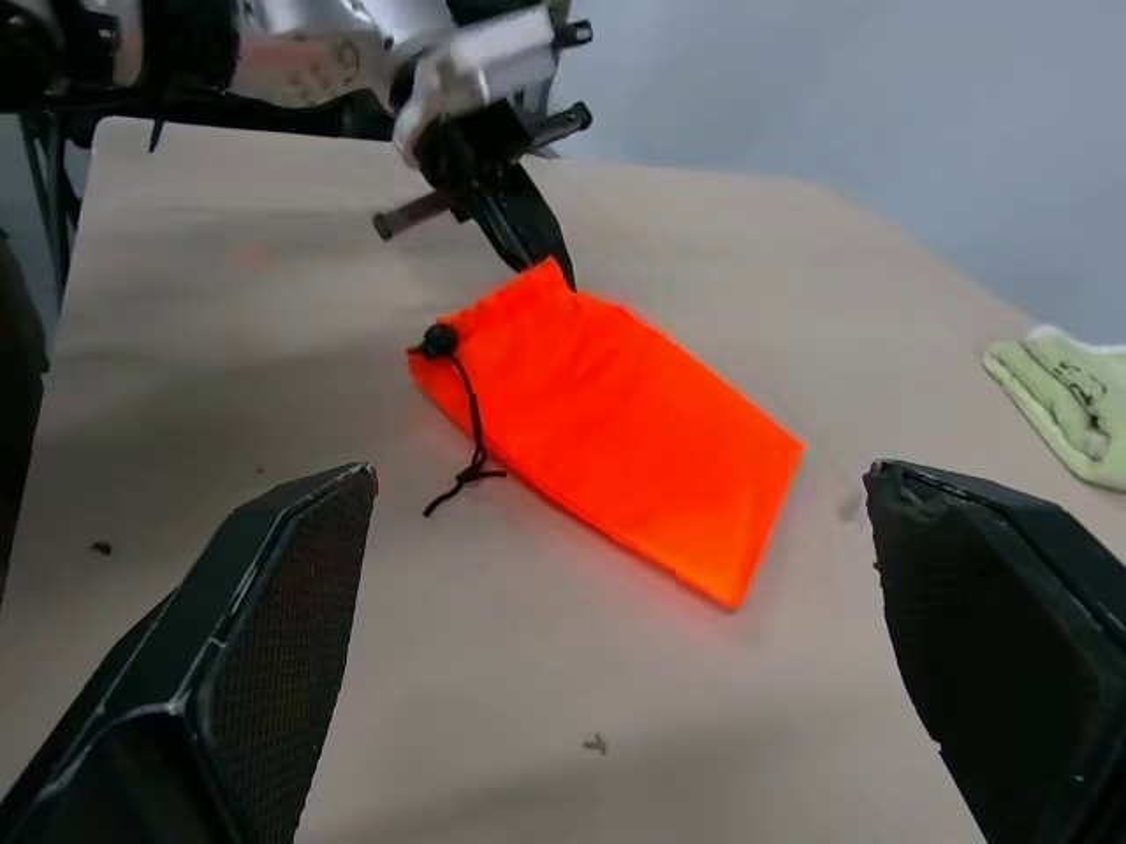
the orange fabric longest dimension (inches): 7.4
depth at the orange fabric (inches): 13.8
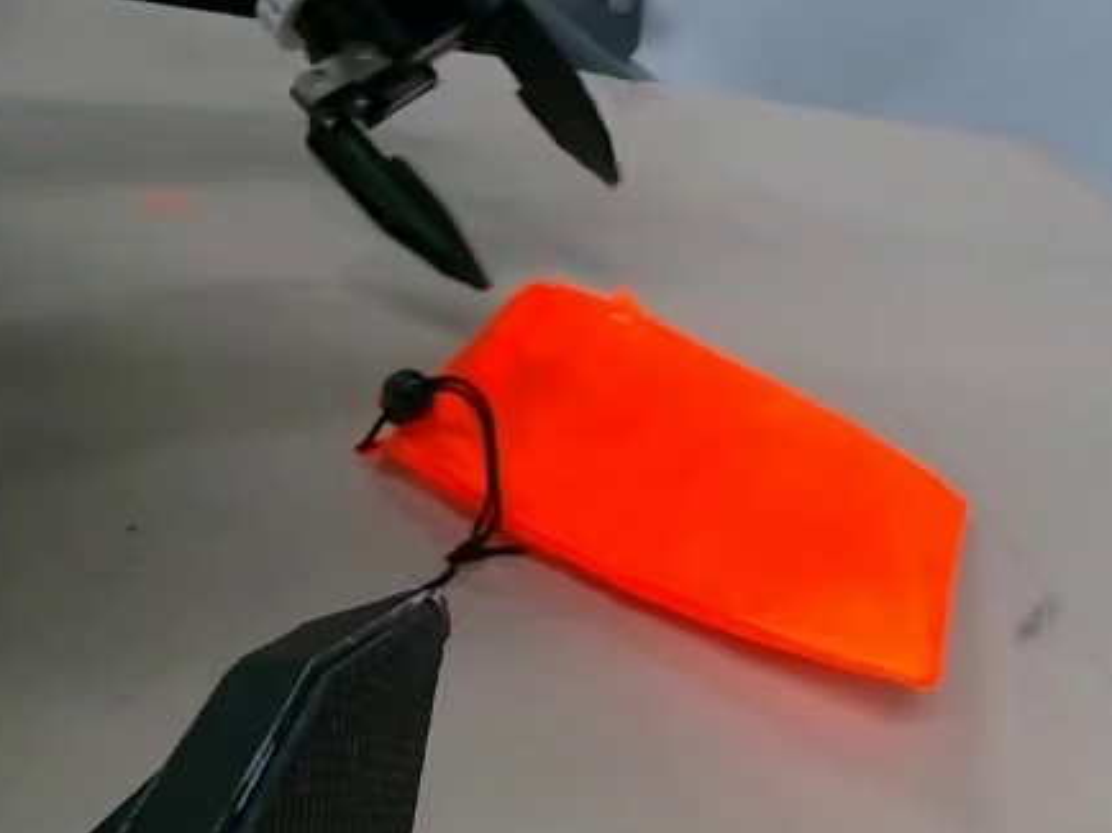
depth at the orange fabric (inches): 13.3
